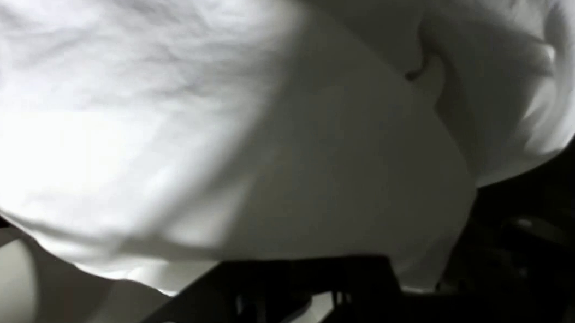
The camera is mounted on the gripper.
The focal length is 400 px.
Q1. Please determine whether the spot at pixel (x=310, y=251) is closer to the camera than the spot at pixel (x=128, y=292). (Y/N)
A1. Y.

Q2. how far the spot at pixel (x=128, y=292) from the spot at pixel (x=54, y=275)
Report lengths in m.
A2. 0.083

Q3. Tell me by how much the spot at pixel (x=79, y=322) is farther from the camera than the spot at pixel (x=437, y=240). Report lengths in m.
A3. 0.256

Q4. Please verify whether the lens is less than 0.2 m from the spot at pixel (x=292, y=195). (Y/N)
A4. Y.

Q5. How far from the camera would you say the spot at pixel (x=390, y=220) is, in m?
A5. 0.107

Q6. Where along the depth axis is the spot at pixel (x=54, y=275), counting from the camera, in m?
A6. 0.435

Q7. Based on this photo, what's the distance between the spot at pixel (x=437, y=240) and the spot at pixel (x=390, y=220), in m?
A7. 0.016

